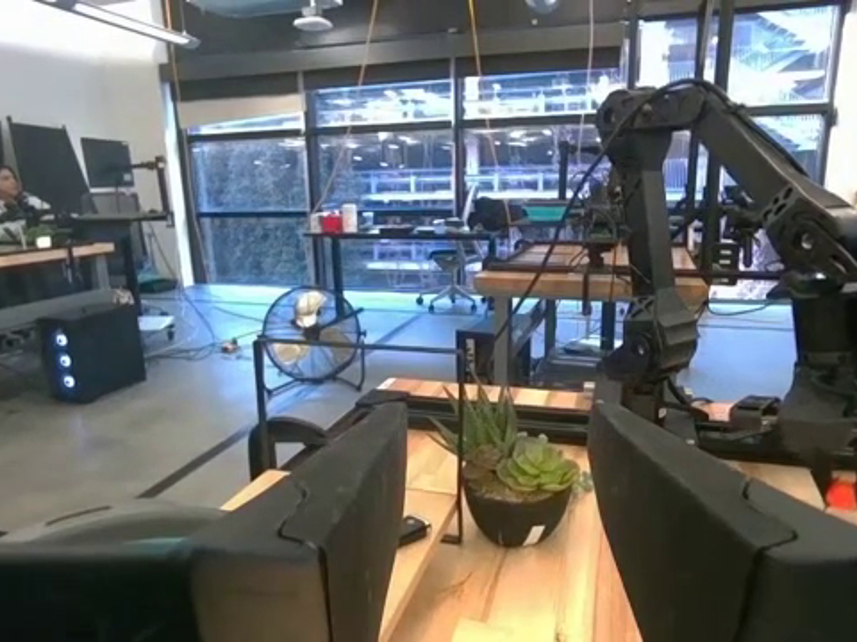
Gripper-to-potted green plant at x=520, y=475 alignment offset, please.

right: 4.6 centimetres and down: 24.0 centimetres

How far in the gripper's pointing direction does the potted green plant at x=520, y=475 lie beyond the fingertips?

roughly 33.6 centimetres

